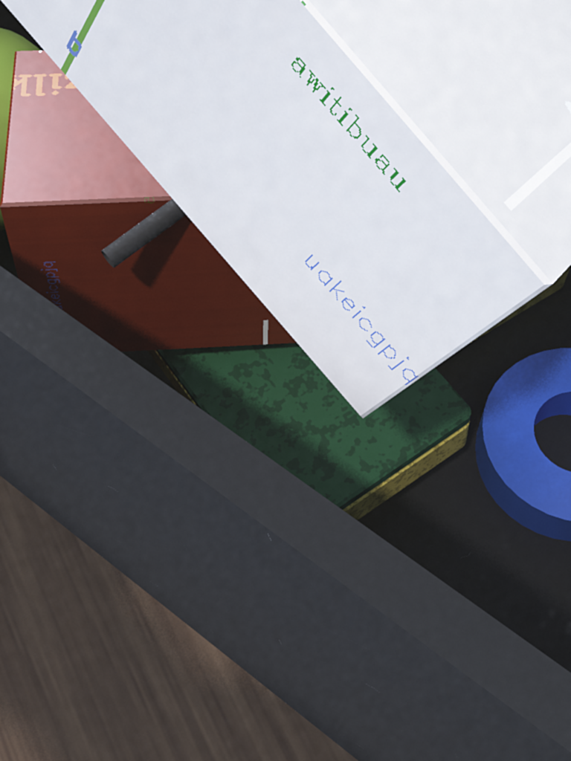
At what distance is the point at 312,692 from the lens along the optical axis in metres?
0.312

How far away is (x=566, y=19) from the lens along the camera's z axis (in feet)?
0.713

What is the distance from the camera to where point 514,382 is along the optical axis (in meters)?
0.390

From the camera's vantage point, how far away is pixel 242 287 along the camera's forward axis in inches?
12.87

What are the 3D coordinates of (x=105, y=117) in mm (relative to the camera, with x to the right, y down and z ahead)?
(-37, -54, 222)

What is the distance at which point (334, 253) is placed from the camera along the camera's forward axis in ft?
0.669

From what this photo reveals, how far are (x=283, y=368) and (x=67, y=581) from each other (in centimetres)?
11.0

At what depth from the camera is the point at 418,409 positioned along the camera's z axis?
34.8 centimetres

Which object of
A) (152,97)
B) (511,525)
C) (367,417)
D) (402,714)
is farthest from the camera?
(511,525)

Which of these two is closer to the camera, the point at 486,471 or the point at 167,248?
the point at 167,248

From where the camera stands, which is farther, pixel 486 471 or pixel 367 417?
pixel 486 471

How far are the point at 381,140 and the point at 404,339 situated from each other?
0.040 meters

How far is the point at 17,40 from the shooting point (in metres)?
0.383

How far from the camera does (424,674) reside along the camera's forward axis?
21.5 cm

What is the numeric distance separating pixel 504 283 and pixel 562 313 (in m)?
0.252

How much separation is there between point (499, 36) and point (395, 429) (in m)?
0.164

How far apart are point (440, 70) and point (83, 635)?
0.252 metres

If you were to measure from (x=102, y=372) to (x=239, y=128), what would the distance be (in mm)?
60

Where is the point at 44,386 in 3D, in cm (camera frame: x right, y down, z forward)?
(-5.4, 0.1, 24.4)

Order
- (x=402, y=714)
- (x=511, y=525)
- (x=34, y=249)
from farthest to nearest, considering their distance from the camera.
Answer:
(x=511, y=525) → (x=34, y=249) → (x=402, y=714)

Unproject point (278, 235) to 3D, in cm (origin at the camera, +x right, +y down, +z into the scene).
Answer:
(-0.1, -2.8, 21.0)

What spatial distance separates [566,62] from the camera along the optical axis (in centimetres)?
21.1

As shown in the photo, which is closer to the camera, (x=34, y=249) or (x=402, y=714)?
(x=402, y=714)
